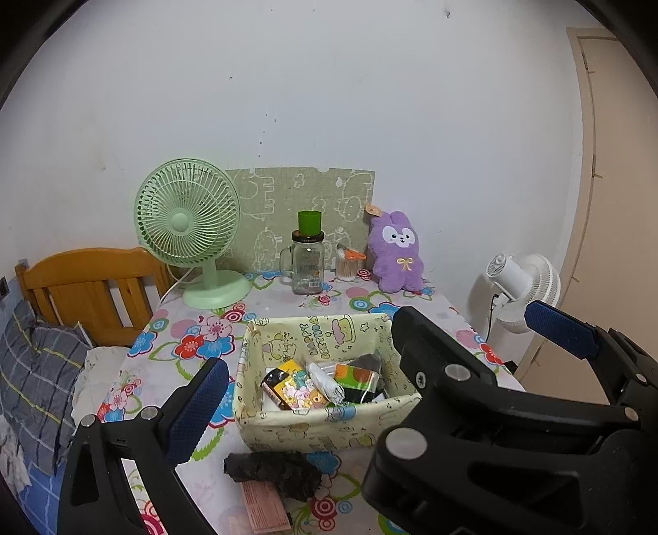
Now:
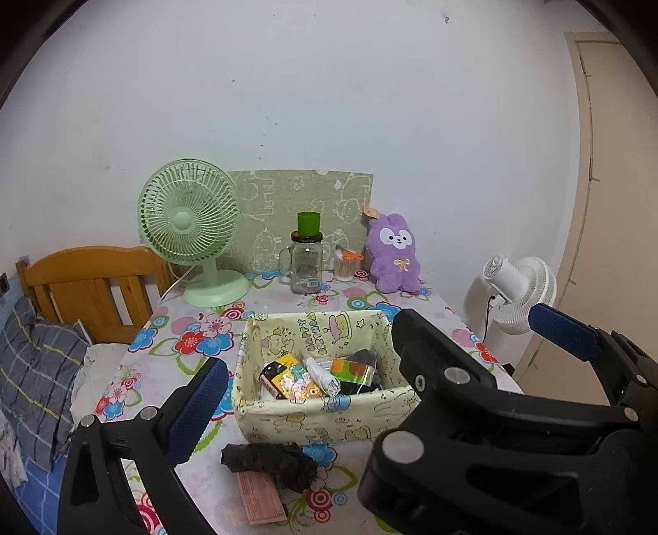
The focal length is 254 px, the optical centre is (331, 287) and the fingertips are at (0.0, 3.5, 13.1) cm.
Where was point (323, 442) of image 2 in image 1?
[327, 449]
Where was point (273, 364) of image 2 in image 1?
[275, 372]
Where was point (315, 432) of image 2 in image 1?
[319, 440]
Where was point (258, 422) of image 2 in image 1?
[260, 432]
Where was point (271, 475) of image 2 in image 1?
[274, 484]
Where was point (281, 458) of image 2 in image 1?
[284, 467]
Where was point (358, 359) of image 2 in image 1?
[362, 365]
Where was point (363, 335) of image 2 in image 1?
[367, 338]
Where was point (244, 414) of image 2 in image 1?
[246, 425]
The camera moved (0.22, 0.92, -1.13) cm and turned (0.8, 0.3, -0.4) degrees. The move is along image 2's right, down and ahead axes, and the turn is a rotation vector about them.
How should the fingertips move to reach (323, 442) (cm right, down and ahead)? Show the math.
Match in image 1: (327, 449)
Lens distortion: too large to triangulate
Depth by eye: about 26.0 cm
Right of the camera: about -1.0 cm
Down from the camera: about 18.3 cm
From the fingertips = (right, down, depth) - fingertips = (-1.0, 18.3, 26.0) - (0.0, 3.5, 13.1) = (-1.0, 14.8, 12.9) cm
Is that point where the fingertips would close? no
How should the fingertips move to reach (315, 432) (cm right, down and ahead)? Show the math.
Match in image 1: (319, 440)
Lens distortion: too large to triangulate
Depth by eye: about 24.5 cm
Right of the camera: about -1.8 cm
Down from the camera: about 15.8 cm
From the fingertips = (right, down, depth) - fingertips = (-1.8, 15.8, 24.5) - (0.0, 3.5, 13.1) = (-1.8, 12.3, 11.4) cm
Is that point where the fingertips would close? no
